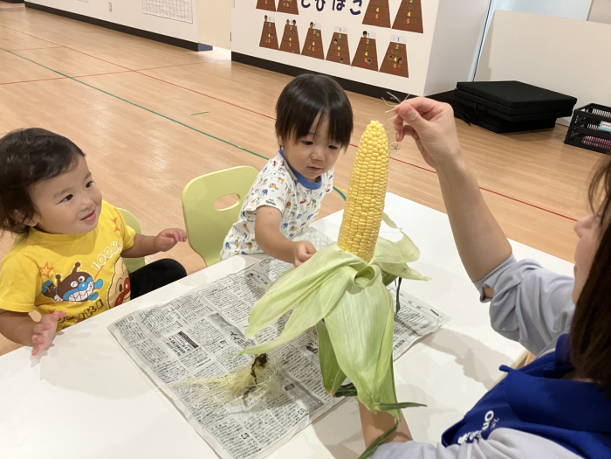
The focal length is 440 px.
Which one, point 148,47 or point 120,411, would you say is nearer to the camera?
point 120,411

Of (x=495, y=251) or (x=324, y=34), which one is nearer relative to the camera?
(x=495, y=251)

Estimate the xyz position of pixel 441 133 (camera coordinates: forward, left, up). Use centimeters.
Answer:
(87, -27, 19)

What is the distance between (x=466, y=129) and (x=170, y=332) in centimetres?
403

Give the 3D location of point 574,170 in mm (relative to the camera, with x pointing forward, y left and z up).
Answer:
(3502, -2144, 473)

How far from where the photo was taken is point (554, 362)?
59cm

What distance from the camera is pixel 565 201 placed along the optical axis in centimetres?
300

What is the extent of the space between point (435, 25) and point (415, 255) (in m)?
4.07

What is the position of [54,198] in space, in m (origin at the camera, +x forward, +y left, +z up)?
(0.99, 0.57, 0.07)

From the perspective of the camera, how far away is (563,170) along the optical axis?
3486 mm

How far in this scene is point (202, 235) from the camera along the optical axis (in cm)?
153

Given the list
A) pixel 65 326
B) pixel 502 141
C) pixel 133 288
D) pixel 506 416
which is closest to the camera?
pixel 506 416

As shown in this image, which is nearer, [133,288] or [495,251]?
[495,251]

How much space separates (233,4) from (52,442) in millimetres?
6374

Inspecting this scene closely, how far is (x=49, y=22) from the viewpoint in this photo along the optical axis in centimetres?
830

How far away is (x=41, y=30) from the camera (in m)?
7.54

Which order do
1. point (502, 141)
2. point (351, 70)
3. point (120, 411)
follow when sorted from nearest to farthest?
1. point (120, 411)
2. point (502, 141)
3. point (351, 70)

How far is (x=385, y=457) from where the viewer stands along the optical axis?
0.62 m

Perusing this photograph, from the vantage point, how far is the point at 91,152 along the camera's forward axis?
3283 millimetres

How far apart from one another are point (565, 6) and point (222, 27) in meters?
4.35

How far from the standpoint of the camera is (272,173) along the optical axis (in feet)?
4.23

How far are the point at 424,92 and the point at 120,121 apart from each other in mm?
3010

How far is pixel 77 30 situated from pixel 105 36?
700 millimetres
